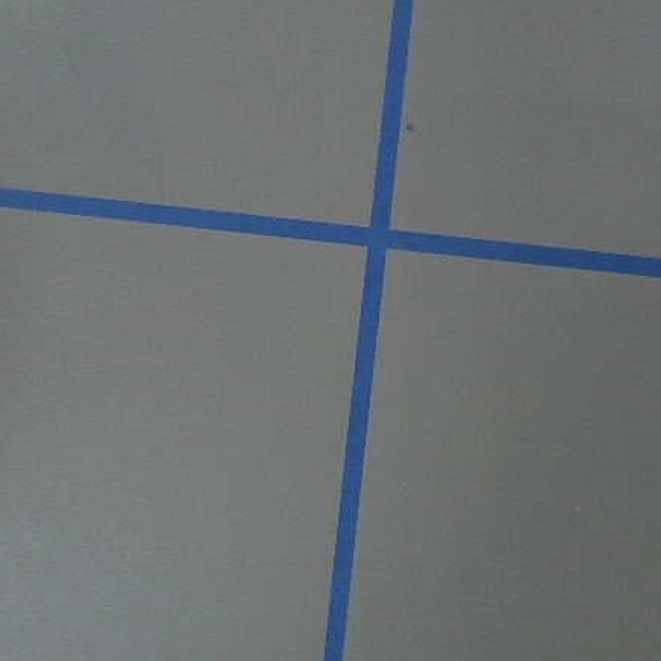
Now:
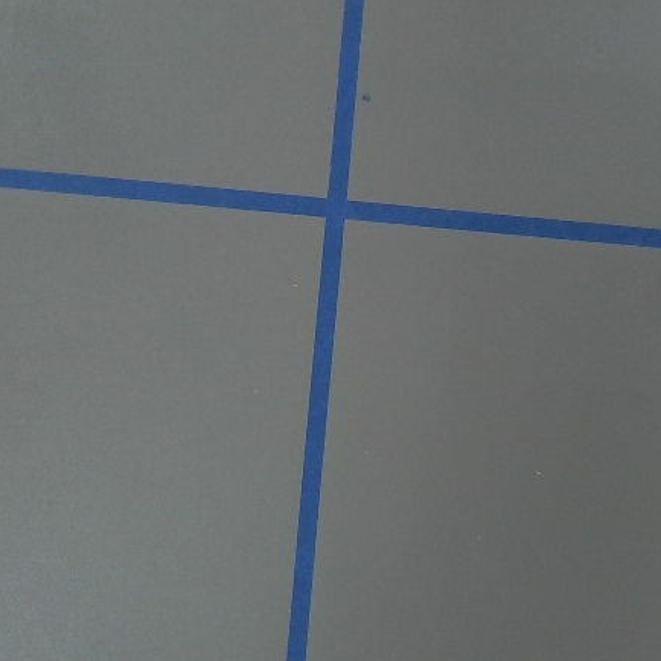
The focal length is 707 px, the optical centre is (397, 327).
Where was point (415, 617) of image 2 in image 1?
[449, 650]
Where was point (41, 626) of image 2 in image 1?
[80, 645]
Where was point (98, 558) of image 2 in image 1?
[136, 580]
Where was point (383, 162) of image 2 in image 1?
[426, 191]
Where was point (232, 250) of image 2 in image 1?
[274, 278]
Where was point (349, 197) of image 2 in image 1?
[392, 226]
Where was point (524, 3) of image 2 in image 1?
[573, 32]
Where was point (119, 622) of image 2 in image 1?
[156, 644]
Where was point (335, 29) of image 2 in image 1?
[381, 58]
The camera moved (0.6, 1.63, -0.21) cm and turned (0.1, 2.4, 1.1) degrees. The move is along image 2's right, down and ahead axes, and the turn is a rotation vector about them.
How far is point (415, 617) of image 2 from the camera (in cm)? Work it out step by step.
Match in image 1: (449, 650)
Lens distortion: small
Corrected for the turn = (449, 650) rotated by (-0.1, -2.4, -1.1) degrees = (426, 650)
Shift in y = 650 - 617 = 33 px
Pixels from centre = 650 - 327 = 323 px
Depth = (focal length × move down - pixels from centre × move ahead) / shift = (707 × 1.63 - 323 × (-0.21)) / 33 = (1152.41 - (-67.83)) / 33 = 1220.24 / 33 = 37.0 cm
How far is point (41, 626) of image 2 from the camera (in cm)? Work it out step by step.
Match in image 1: (80, 645)
Lens distortion: small
Corrected for the turn = (80, 645) rotated by (-0.1, -2.4, -1.1) degrees = (50, 659)
Shift in y = 659 - 626 = 33 px
Pixels from centre = 659 - 327 = 332 px
Depth = (focal length × move down - pixels from centre × move ahead) / shift = (707 × 1.63 - 332 × (-0.21)) / 33 = (1152.41 - (-69.72)) / 33 = 1222.13 / 33 = 37.0 cm
